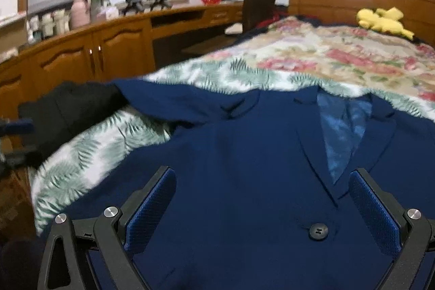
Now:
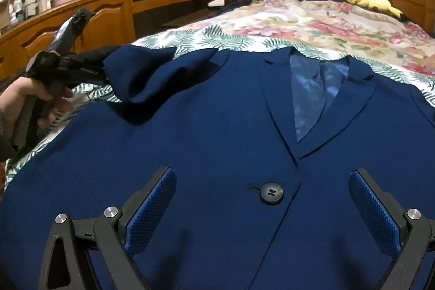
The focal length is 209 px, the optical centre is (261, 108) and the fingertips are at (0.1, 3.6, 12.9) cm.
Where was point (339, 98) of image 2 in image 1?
[365, 138]
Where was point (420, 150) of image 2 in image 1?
out of view
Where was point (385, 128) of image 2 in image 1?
[406, 165]
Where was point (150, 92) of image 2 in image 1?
[185, 127]
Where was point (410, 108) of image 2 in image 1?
[428, 143]
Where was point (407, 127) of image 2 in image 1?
[425, 163]
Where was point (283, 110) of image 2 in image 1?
[316, 151]
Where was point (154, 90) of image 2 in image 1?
[189, 126]
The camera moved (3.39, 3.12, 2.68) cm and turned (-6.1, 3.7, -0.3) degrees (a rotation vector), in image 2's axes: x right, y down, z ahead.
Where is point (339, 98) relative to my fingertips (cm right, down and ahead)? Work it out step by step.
Match in image 1: (365, 138)
Lens distortion: too large to triangulate
Estimated depth: about 29.9 cm
Right of the camera: about 11.7 cm
Down from the camera: about -1.5 cm
Offset = (right, down, depth) - fingertips = (11.7, -1.5, 29.9) - (0.1, 3.6, 12.9) = (11.6, -5.1, 17.0) cm
Would closing now pinch that exact spot? no
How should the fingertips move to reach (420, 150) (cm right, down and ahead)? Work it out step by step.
Match in image 1: out of view, so can't triangulate
Estimated depth: about 18.7 cm
Right of the camera: about 18.4 cm
Down from the camera: about 4.9 cm
Offset = (right, down, depth) - fingertips = (18.4, 4.9, 18.7) - (0.1, 3.6, 12.9) = (18.3, 1.3, 5.8) cm
Would closing now pinch that exact spot? no
